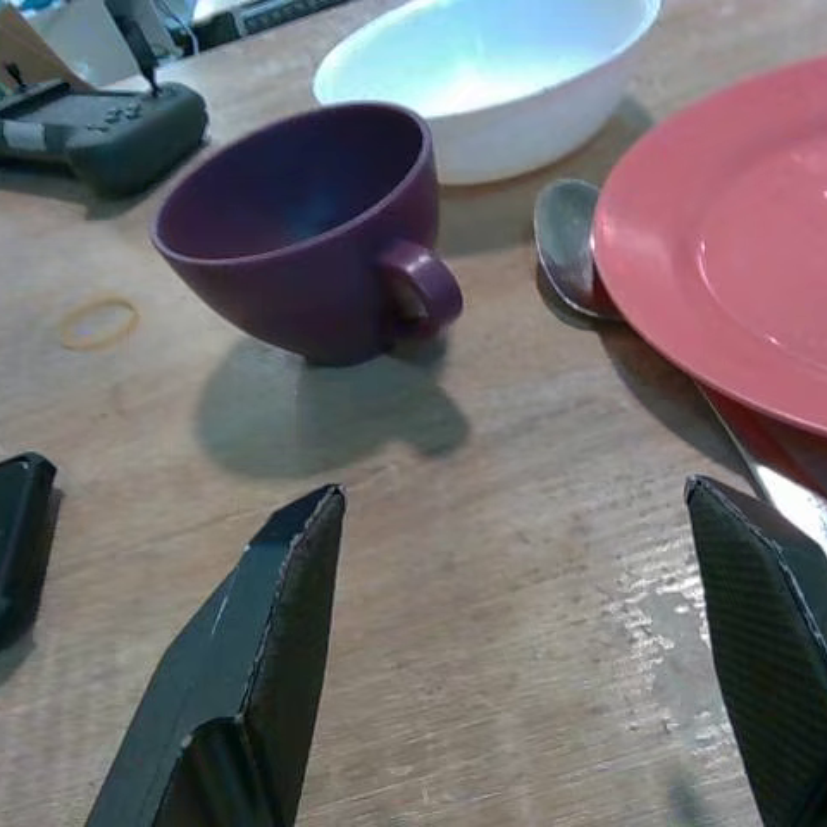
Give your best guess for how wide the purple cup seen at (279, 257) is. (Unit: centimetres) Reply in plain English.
Something like 8.3 cm.
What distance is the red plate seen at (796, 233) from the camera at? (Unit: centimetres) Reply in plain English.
Approximately 24.2 cm.
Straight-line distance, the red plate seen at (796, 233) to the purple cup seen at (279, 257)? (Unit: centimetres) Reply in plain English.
Approximately 17.4 cm.
